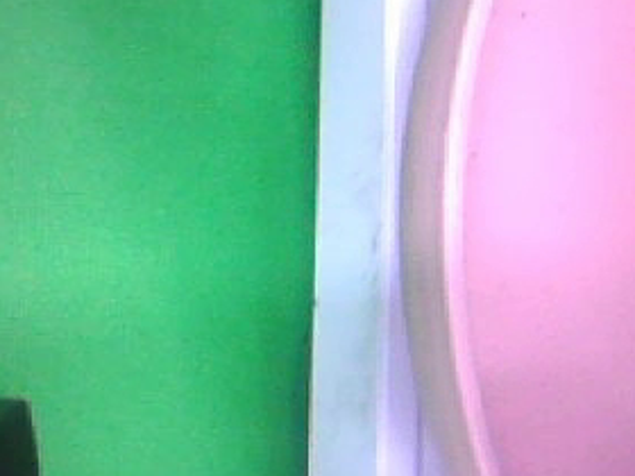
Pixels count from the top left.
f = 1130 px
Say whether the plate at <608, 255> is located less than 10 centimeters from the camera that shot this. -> No
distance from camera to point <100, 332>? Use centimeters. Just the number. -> 22.9
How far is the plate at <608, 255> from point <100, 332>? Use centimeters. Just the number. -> 10.1
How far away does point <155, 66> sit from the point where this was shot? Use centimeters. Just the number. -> 23.1
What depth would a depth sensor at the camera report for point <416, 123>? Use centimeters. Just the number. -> 19.1
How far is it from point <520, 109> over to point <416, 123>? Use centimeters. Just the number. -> 2.8
